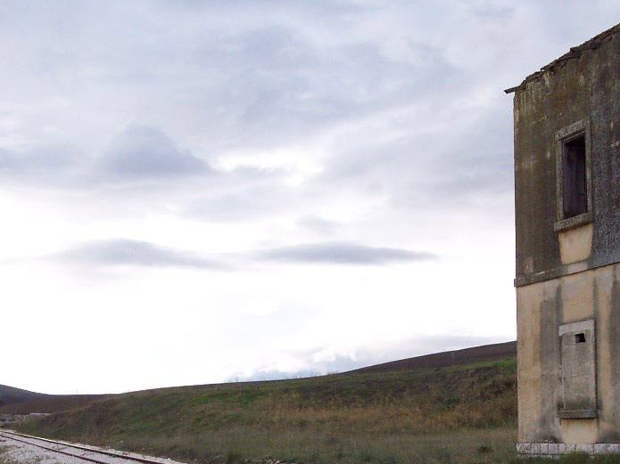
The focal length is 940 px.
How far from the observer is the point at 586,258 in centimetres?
1684

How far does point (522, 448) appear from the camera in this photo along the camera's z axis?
715 inches

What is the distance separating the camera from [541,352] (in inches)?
708

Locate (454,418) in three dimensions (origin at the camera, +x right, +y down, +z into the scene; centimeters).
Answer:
(564, 729, 3627)

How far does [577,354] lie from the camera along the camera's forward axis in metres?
16.8

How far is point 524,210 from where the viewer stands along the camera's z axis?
1914 centimetres

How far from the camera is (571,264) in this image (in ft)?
56.7

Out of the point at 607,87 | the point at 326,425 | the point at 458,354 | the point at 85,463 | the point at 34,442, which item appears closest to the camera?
the point at 607,87

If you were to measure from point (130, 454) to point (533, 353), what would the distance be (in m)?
19.5

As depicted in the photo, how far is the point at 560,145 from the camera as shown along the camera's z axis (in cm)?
1809

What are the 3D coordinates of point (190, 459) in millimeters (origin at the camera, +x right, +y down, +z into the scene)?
(-3797, 7309, 30407)

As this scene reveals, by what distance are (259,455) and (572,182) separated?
44.5ft

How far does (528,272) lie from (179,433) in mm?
32595

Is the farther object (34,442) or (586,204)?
(34,442)

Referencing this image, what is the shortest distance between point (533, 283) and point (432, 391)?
3060 centimetres

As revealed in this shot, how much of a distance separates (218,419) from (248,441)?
15.5 m

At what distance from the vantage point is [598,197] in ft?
54.8

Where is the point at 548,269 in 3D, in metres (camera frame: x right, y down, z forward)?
(4.64, 0.73, 18.01)

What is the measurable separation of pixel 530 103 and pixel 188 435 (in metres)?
29.4

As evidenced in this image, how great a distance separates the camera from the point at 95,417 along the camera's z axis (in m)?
65.2

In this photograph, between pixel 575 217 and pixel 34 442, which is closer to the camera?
pixel 575 217

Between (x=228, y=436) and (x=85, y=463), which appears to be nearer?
(x=85, y=463)

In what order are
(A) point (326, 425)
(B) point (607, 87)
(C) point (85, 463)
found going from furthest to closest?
(A) point (326, 425) → (C) point (85, 463) → (B) point (607, 87)
